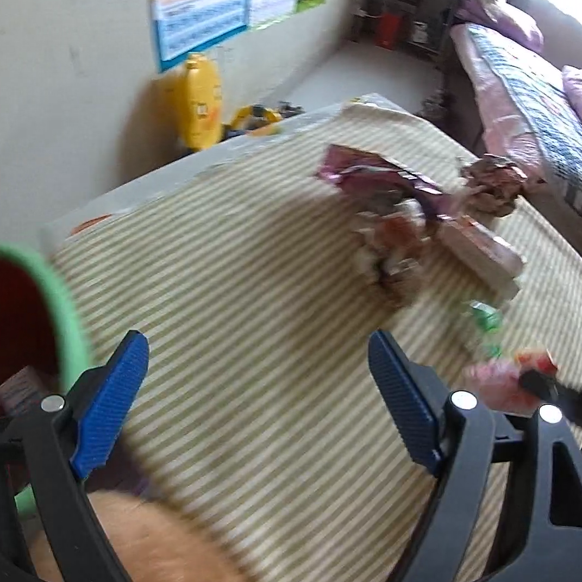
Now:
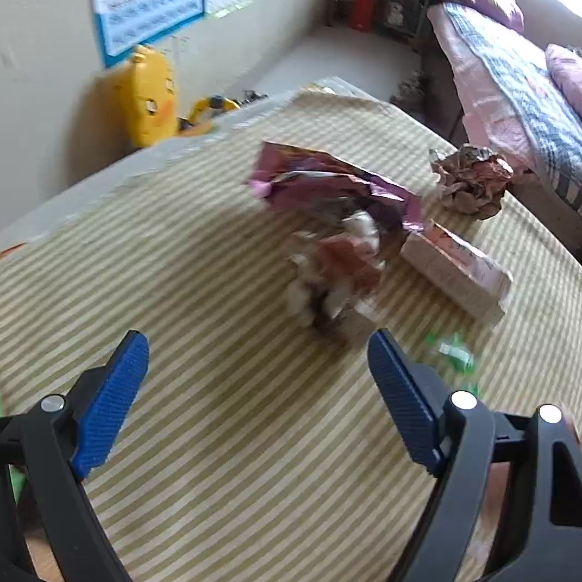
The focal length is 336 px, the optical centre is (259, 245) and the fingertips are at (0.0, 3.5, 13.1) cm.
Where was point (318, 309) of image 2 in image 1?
[381, 269]
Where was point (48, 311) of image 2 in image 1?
[140, 272]
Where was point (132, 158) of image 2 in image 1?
[205, 152]
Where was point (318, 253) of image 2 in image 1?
[379, 227]
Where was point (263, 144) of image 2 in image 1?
[326, 145]
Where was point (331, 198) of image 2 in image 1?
[383, 191]
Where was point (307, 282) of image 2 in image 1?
[373, 248]
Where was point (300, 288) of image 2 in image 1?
[366, 253]
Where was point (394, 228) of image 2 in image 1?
[431, 217]
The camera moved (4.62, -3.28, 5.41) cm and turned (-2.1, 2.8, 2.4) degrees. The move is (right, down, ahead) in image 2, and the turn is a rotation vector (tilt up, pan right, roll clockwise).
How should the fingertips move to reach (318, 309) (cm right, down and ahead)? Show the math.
Match in image 1: (381, 269)
Lens distortion: small
Corrected for the turn = (381, 269) rotated by (2.1, -2.8, -2.4) degrees = (363, 252)
Disparity in y = 252 − 309 = -57 px
Pixels from centre = 252 − 245 = 7 px
Depth = (focal length × move down − pixels from centre × move ahead) / disparity = (336 × (-3.28) − 7 × 5.41) / (-57) = (-1102.08 − 37.87) / (-57) = -1139.95 / (-57) = 20.0 cm
Right of the camera = (x − centre x) × depth / focal length = (318 − 259) × 20.0 / 336 = 3.5 cm
Down from the camera = (y − centre y) × depth / focal length = (309 − 245) × 20.0 / 336 = 3.8 cm
Offset = (right, down, depth) − fingertips = (3.5, 3.8, 20.0) − (0.0, 3.5, 13.1) = (3.5, 0.3, 6.9) cm
Between the fingers? no
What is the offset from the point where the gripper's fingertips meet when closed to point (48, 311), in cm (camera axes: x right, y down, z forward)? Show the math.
Match in image 1: (140, 272)
Lens distortion: too large to triangulate
Depth by eye ≈ 21.2 cm
Right of the camera ≈ -15.8 cm
Down from the camera ≈ 4.9 cm
Offset = (right, down, depth) − fingertips = (-15.8, 4.9, 21.2) − (0.0, 3.5, 13.1) = (-15.8, 1.4, 8.1) cm
Between the fingers? no
